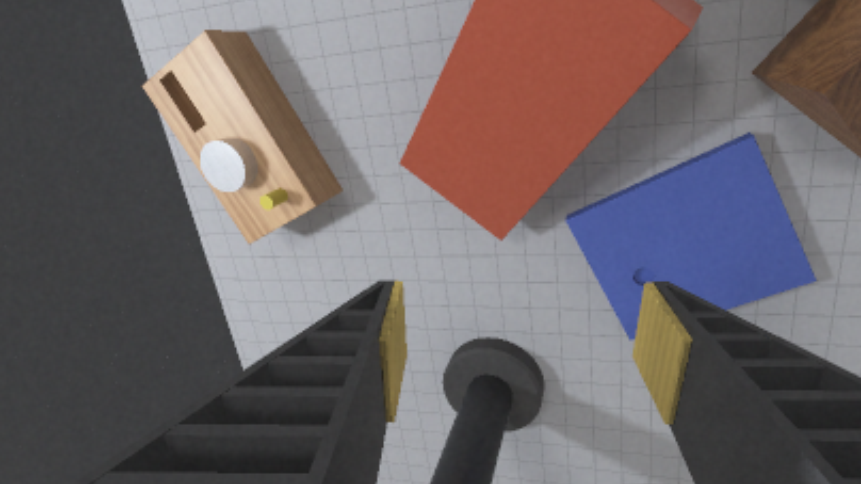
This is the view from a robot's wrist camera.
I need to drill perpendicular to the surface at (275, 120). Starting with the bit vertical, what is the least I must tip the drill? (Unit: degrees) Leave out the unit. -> 89
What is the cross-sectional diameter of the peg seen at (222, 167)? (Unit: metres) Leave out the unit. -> 0.040
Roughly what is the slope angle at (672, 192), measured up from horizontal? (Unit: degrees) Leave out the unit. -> 0
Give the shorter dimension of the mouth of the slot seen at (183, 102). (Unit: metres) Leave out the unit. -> 0.015
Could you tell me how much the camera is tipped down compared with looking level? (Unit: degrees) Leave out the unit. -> 60
